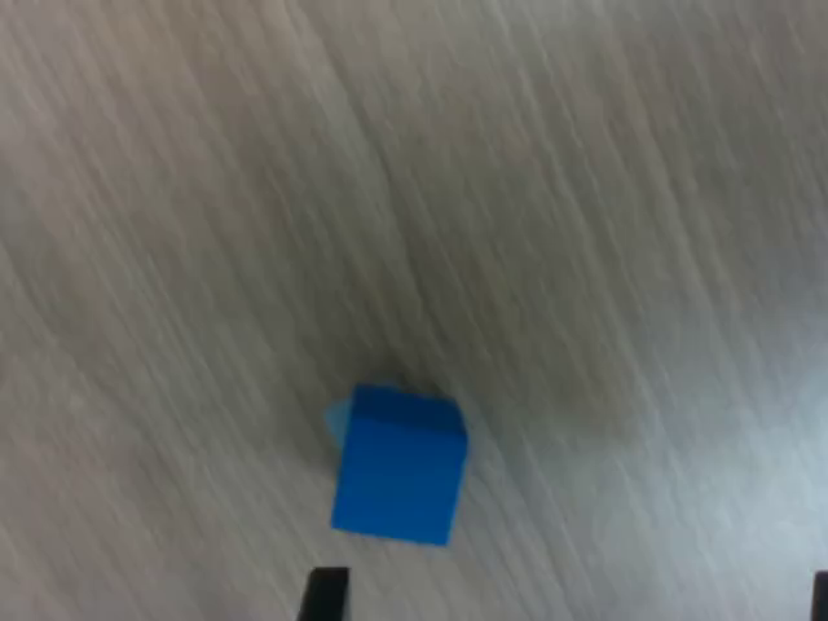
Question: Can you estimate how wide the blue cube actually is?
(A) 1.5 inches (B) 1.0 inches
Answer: B

